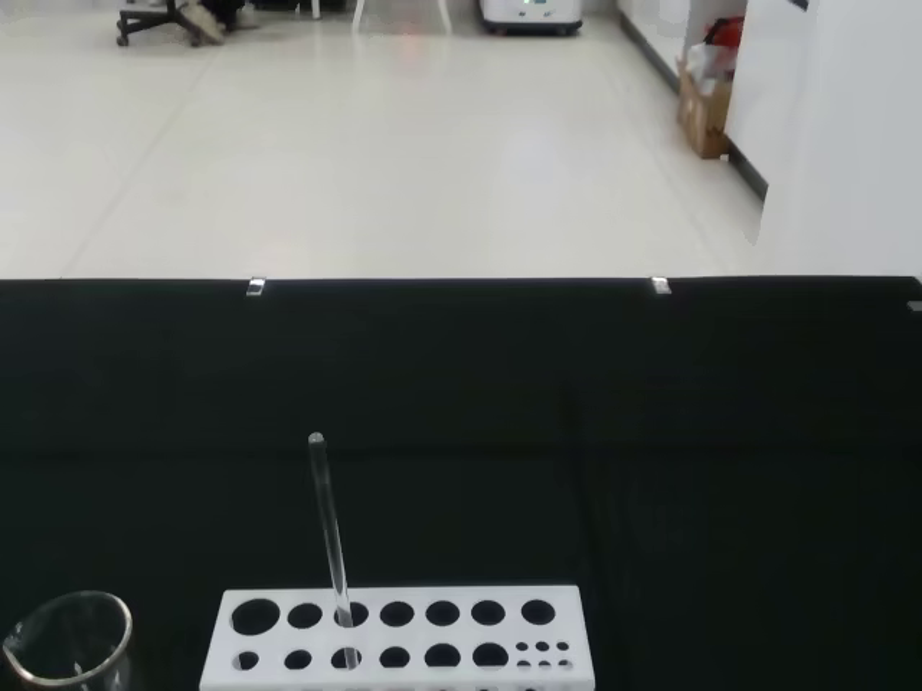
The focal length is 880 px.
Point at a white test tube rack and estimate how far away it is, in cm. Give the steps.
Pixel: (395, 635)
Edges: (212, 637), (587, 637)
Span in the image = 587 − 212 = 375 px
Physical span ≈ 22.6 cm
Depth = focal length × physical span ÷ span in the image = 880 × 22.6 ÷ 375 = 53.0 cm
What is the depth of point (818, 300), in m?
1.08
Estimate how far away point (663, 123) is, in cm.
369.8
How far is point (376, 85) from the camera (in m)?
3.92
